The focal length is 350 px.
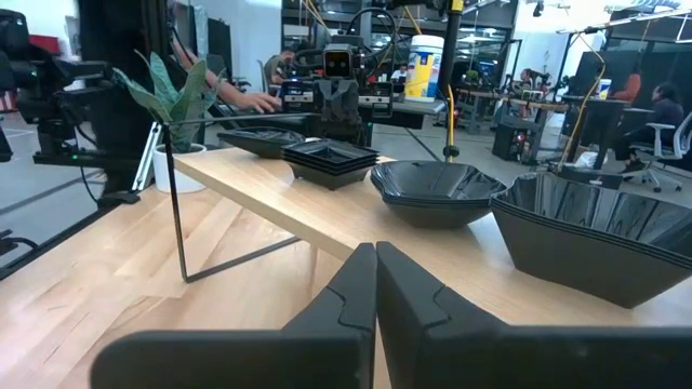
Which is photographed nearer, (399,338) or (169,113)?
(399,338)

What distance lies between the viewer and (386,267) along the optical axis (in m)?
0.086

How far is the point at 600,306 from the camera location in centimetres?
16.8

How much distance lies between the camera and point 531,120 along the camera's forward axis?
4.565m

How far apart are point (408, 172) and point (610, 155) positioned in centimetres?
436.7

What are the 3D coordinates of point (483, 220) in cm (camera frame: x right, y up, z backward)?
(10.2, -1.7, -25.3)

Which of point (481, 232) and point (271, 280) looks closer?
point (481, 232)

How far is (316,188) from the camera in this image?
0.279 m

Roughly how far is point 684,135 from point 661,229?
4550 millimetres

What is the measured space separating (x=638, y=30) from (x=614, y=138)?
3.813 ft

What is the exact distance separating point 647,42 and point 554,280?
186.31 inches

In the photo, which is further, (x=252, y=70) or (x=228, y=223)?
(x=252, y=70)

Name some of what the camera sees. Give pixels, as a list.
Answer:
- larger square dishes (606, 233)

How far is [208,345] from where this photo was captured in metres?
0.034

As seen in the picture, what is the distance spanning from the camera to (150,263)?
0.422 meters

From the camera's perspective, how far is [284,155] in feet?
0.975

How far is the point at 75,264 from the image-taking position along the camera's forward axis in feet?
1.333

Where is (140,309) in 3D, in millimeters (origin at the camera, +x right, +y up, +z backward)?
(-201, -112, -346)
